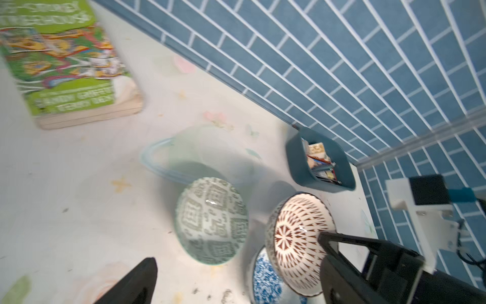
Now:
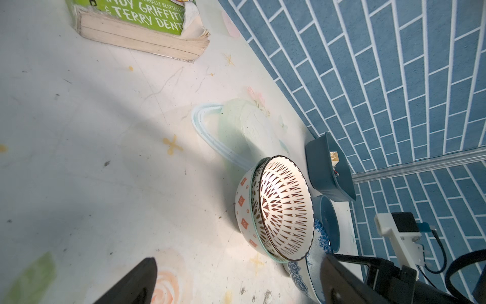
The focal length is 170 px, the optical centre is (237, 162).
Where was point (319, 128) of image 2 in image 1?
[305, 121]
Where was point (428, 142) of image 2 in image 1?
[438, 106]
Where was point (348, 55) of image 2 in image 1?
[301, 51]
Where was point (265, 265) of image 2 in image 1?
[224, 268]
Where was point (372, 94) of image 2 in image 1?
[344, 76]
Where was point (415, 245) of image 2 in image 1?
moved
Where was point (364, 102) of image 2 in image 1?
[340, 87]
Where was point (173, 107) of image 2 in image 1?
[120, 154]
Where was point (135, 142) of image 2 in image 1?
[87, 190]
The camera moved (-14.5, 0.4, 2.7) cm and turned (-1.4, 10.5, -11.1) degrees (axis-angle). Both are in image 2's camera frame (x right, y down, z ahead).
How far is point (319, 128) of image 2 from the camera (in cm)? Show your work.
In image 1: (305, 121)
Lens distortion: small
Corrected for the turn = (305, 121) rotated by (1.4, -10.5, 11.1) degrees = (278, 129)
Parallax in x = 278 − 319 = -41 px
Pixels from centre = 278 − 237 = 41 px
Depth = (focal length × move right − pixels from centre × move ahead) ÷ parallax = (170 × (-14.5) − 41 × 2.7) ÷ (-41) = (-2465 − 110.7) ÷ (-41) = -2575.7 ÷ (-41) = 62.8 cm
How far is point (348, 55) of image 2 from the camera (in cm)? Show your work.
In image 1: (301, 51)
Lens distortion: small, but non-square pixels can throw off triangulation
Estimated depth ≈ 42.1 cm
